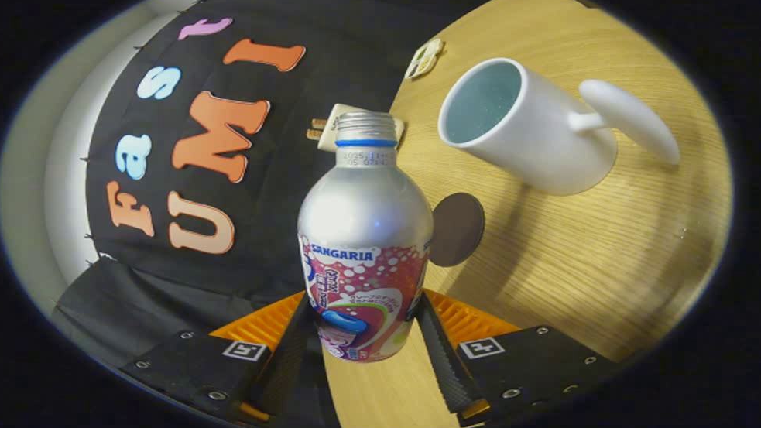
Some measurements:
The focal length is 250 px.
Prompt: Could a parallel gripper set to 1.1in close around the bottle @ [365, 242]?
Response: Nope

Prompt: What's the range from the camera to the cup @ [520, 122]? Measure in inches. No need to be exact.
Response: The camera is 3in from the cup @ [520, 122].

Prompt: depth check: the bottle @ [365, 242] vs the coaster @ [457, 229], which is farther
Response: I think the coaster.

